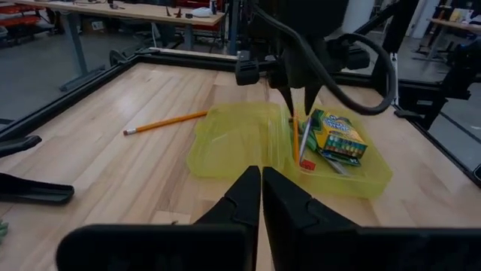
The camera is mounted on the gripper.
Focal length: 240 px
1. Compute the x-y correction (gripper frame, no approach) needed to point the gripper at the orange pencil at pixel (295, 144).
Right by 3.1 inches, down by 3.7 inches.
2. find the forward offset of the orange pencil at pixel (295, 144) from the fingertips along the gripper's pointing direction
~11.1 inches.
